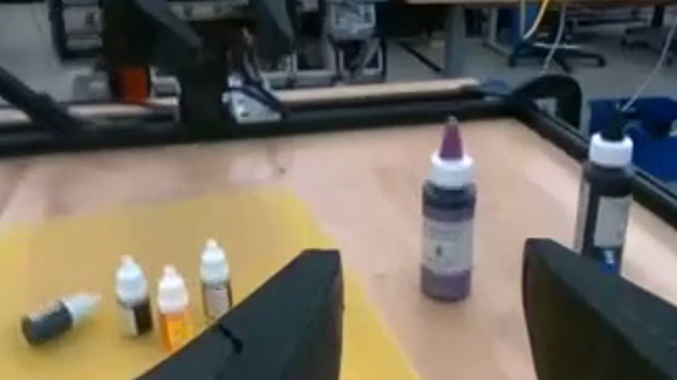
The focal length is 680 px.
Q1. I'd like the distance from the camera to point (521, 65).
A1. about 359.3 cm

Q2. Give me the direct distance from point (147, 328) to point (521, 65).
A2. about 344.6 cm

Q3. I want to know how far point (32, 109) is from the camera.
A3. about 68.7 cm

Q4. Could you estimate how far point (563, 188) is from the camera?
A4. about 60.7 cm

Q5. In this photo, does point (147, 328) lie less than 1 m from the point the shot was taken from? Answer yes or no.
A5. yes

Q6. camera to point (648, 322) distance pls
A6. about 7.3 cm

